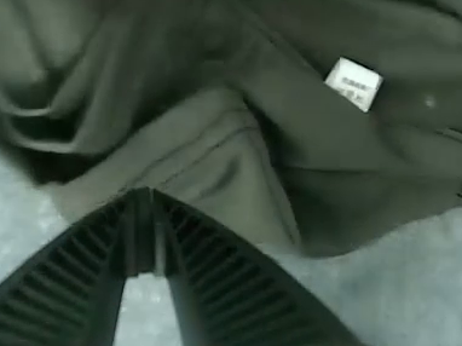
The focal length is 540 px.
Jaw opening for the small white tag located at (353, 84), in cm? 1.1 centimeters
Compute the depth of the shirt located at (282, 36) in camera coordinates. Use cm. 17.9 centimeters
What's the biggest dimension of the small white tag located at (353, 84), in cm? 1.6 centimeters
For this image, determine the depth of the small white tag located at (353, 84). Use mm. 175 millimeters
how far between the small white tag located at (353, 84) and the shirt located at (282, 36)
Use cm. 2.7 centimeters
